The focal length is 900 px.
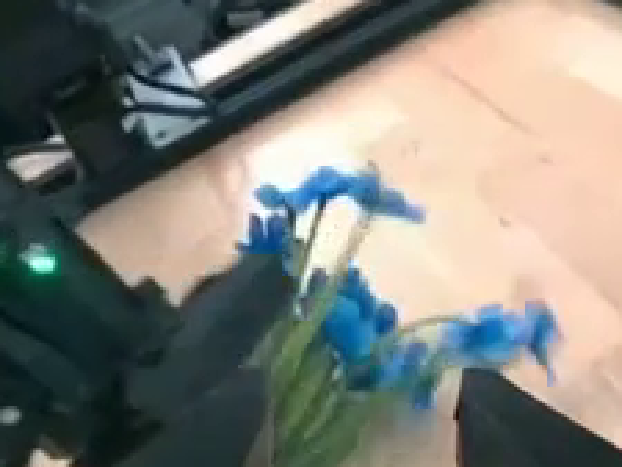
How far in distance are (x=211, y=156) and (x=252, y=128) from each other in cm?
4.0

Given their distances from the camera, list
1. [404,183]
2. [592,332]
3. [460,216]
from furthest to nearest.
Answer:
[404,183]
[460,216]
[592,332]

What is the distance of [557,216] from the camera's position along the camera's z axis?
0.47m

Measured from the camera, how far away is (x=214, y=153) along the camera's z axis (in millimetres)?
690

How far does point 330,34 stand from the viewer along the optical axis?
731 millimetres

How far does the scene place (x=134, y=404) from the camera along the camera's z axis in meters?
0.27

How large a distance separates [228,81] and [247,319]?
480 millimetres

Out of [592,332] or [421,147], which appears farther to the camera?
[421,147]

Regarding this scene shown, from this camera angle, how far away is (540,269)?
446mm

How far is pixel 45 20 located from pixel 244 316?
16.07 inches

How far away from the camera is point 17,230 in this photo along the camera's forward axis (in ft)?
0.92

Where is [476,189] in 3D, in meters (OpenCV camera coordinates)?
(0.095, -0.025, 0.521)

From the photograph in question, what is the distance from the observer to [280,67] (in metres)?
0.72

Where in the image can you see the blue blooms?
[366,302]

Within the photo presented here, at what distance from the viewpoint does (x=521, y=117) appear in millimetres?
560

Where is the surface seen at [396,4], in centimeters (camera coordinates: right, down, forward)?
(6.9, -18.7, 73.5)

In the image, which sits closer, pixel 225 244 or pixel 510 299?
pixel 510 299

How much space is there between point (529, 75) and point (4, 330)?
1.378ft
